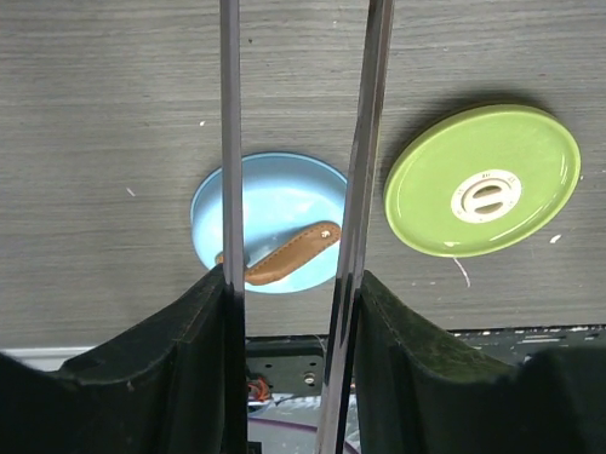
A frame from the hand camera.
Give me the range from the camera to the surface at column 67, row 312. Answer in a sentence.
From where the picture was taken, the surface at column 67, row 312 is about 37.6 centimeters away.
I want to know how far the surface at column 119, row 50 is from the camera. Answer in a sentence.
From the lens, the surface at column 119, row 50 is about 22.7 centimeters away.
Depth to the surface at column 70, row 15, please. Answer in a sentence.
The z-distance from the camera to the surface at column 70, row 15 is 21.4 centimeters.
